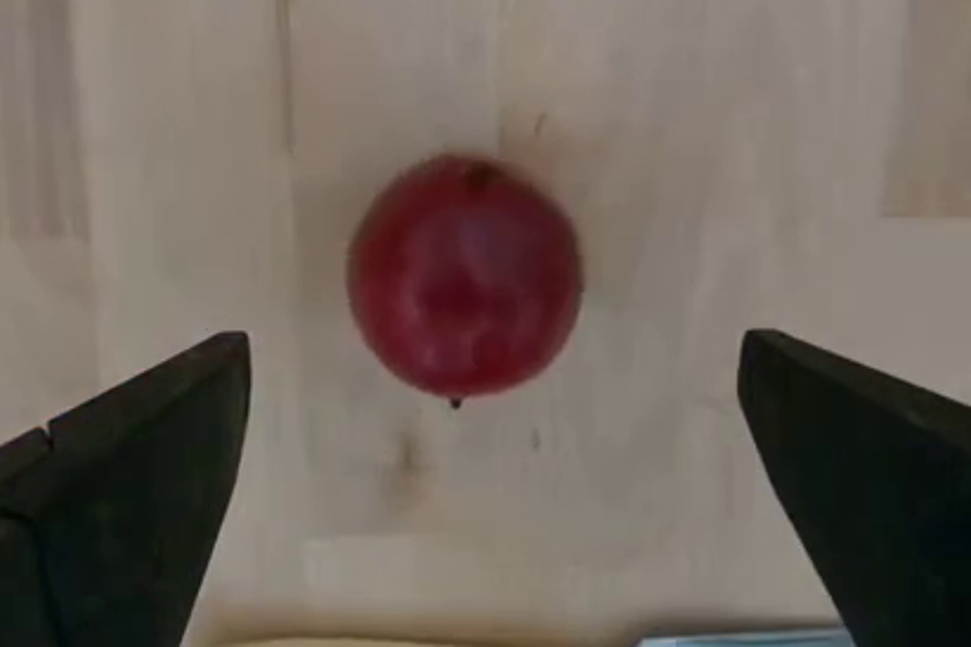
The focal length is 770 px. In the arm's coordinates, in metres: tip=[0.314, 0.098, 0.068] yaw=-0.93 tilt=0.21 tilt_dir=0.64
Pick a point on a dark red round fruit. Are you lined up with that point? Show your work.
Dark red round fruit: pixel (464, 308)
Spot straight below the gripper: (476, 302)
Offset right in the picture ~ -0.002 m
Offset up in the picture ~ -0.001 m
Picture right, in the arm's axes = (cos(yaw), sin(yaw)) = (cos(-0.93), sin(-0.93)) = (0.598, -0.802)
Picture up, in the arm's axes = (-sin(yaw), cos(yaw)) = (0.802, 0.598)
Move = offset right * picture right + offset up * picture up = -0.002 * (0.598, -0.802) + (-0.001) * (0.802, 0.598) = (-0.002, 0.001) m
Goal = tip + move = (0.314, 0.098) + (-0.002, 0.001) = (0.312, 0.099) m
Distance to move = sqrt((-0.002)**2 + 0.001**2) = 0.002 m
Lined up (within 0.02 m)? 0.002 < 0.02, so yes
